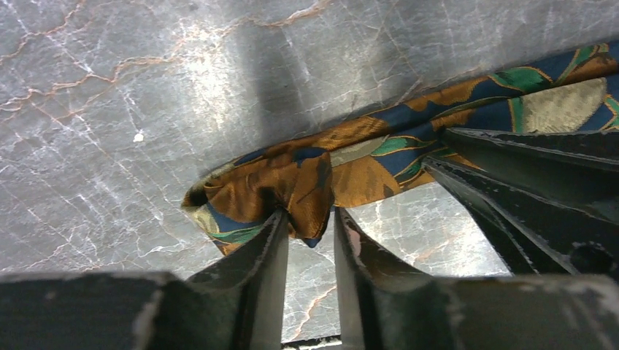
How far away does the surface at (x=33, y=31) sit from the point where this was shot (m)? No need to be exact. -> 0.12 m
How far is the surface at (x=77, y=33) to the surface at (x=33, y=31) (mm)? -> 15 mm
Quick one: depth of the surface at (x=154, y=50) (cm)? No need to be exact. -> 13 cm
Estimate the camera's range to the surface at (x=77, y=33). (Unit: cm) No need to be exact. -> 12 cm
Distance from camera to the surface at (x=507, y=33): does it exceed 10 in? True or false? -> false
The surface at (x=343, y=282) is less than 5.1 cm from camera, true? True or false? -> false
